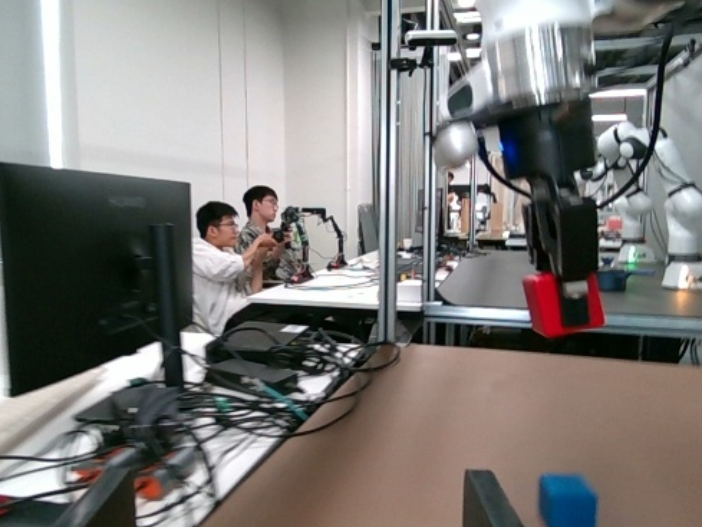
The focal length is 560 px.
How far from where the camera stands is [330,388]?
1.09m

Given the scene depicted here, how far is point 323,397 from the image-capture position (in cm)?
103.6

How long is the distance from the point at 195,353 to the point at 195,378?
0.18 metres

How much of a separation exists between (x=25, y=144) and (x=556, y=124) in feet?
8.56

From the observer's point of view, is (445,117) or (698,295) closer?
(445,117)

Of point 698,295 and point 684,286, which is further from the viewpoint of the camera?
point 684,286

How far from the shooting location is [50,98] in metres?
2.55

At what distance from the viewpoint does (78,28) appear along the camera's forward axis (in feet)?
8.84

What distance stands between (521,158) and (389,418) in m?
0.59

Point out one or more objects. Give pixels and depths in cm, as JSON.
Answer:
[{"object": "red block", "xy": [543, 302], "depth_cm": 46.6}, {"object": "blue cube", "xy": [569, 503], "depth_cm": 61.7}]

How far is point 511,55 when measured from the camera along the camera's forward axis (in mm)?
459

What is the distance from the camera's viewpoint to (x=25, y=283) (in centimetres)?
74.8

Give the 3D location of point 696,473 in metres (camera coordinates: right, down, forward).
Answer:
(0.474, 0.288, 0.765)

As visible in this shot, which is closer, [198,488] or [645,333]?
[198,488]

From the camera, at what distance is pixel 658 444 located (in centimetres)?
85.2

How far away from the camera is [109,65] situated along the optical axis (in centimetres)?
291.5

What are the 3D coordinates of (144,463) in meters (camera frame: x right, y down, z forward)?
(-0.280, 0.270, 0.739)

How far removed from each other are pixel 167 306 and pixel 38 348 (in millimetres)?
228
